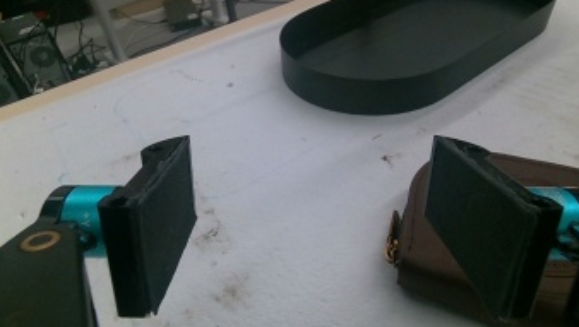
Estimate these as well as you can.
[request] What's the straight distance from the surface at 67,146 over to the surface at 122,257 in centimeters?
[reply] 25.1
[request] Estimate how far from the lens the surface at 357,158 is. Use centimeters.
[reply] 24.4
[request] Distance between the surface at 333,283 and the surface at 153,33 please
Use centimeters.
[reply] 218.0
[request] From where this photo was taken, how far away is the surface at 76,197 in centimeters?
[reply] 7.9
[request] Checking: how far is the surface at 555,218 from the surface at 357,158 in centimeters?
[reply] 17.4
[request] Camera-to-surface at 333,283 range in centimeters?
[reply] 18.1
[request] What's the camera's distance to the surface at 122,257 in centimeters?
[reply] 7.3
